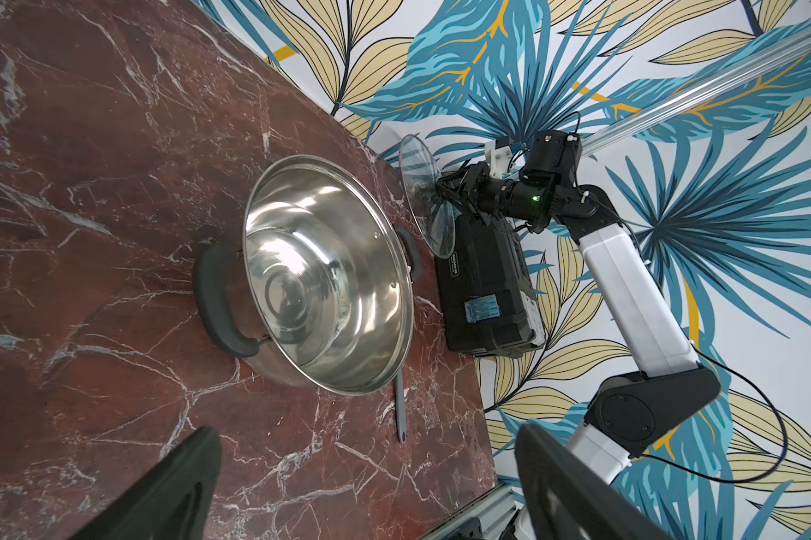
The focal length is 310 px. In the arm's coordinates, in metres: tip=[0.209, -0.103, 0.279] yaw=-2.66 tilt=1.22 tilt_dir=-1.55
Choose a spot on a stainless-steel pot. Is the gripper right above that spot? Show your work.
Stainless-steel pot: at (305, 301)
Spot straight below the gripper: (101, 449)
Error right in the image ≈ 0.177 m
Error up in the image ≈ 0.174 m
Image right, in the arm's axes = (cos(yaw), sin(yaw)) = (cos(-2.66), sin(-2.66)) = (-0.886, -0.463)
Image up, in the arm's axes = (-sin(yaw), cos(yaw)) = (0.463, -0.886)
Move = error right × image right + error up × image up = 0.177 × (-0.886, -0.463) + 0.174 × (0.463, -0.886) = (-0.076, -0.236) m
New position = tip + move = (0.209, -0.103) + (-0.076, -0.236) = (0.133, -0.339) m
Distance to move = √((-0.076)² + (-0.236)²) = 0.248 m
Lined up (within 0.02 m)? 0.248 ≥ 0.02, so no
